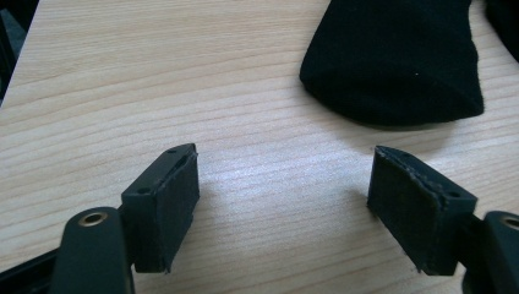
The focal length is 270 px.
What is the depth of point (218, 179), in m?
0.111
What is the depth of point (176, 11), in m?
0.166
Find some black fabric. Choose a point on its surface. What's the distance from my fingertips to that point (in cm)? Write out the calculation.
Where the fingertips would meet: pixel (282, 164), depth ≈ 11.4 cm
Black fabric: pixel (389, 65), depth ≈ 11.3 cm
Forward = object depth - fingertip depth = 11.3 - 11.4 = -0.1 cm
Right of the fingertips ≈ 4.6 cm
Down from the fingertips ≈ -4.2 cm
Distance = √(forward² + right² + down²) = √((-0.1)² + 4.6² + (-4.2)²) = 6.2 cm
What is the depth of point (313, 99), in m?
0.132
